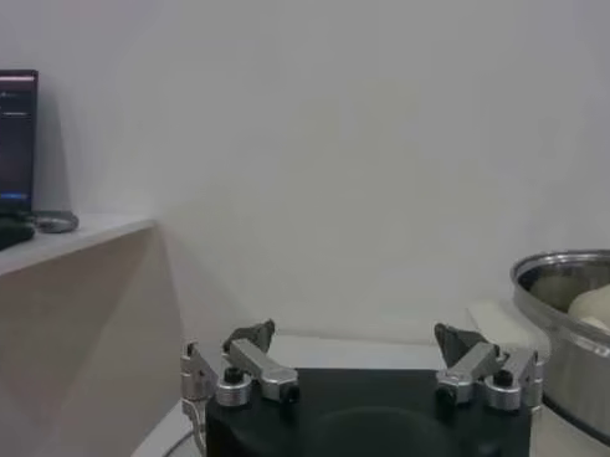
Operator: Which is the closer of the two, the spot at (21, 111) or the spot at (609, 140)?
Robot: The spot at (609, 140).
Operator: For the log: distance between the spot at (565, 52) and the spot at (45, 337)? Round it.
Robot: Approximately 107 cm.
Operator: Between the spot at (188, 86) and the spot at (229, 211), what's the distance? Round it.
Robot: Approximately 22 cm.
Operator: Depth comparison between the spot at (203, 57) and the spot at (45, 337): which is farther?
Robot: The spot at (45, 337).
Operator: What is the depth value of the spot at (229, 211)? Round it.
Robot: Approximately 73 cm.
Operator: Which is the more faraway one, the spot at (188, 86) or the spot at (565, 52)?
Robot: The spot at (188, 86).
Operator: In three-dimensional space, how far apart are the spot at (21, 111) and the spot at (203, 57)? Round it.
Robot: Approximately 35 cm.
